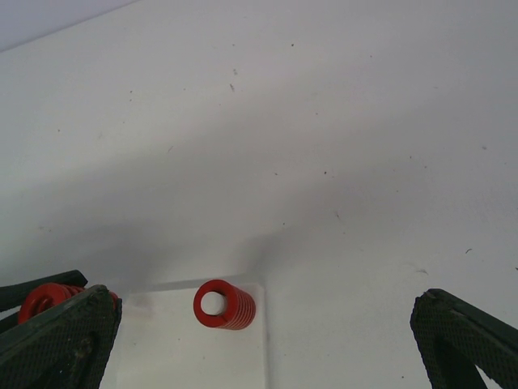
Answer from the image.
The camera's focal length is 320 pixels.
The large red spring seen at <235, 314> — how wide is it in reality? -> 28mm.
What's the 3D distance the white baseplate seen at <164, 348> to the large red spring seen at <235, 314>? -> 86mm.
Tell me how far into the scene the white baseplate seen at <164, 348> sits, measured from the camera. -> 249mm.
